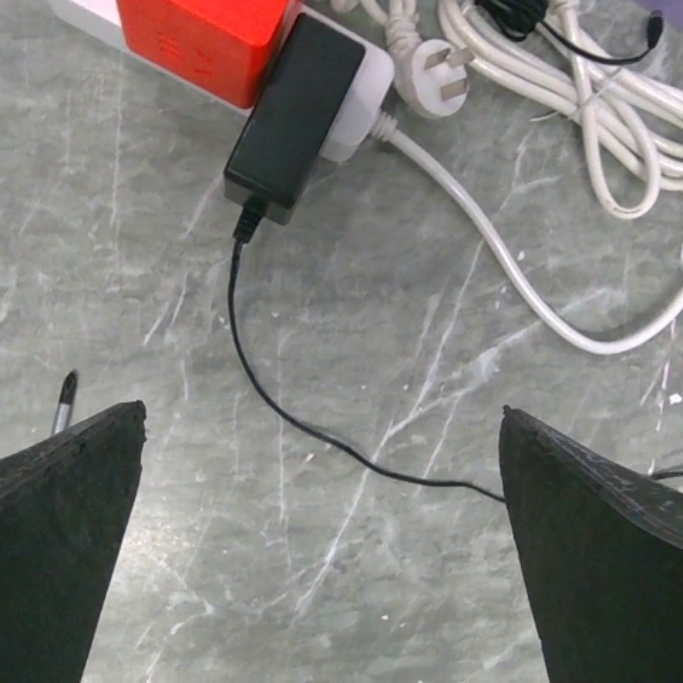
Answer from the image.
the red cube adapter located at (209, 39) distance from fingertips ... 6.0in
the black adapter plug located at (285, 134) sideways distance from gripper ... 0.7in left
the black adapter plug located at (285, 134) approach depth from the fingertips ... 5.1in
the white power strip located at (360, 120) along-axis offset from the fingertips ... 7.1in
gripper lateral delta to the white power strip located at (360, 120) ... 0.5in right
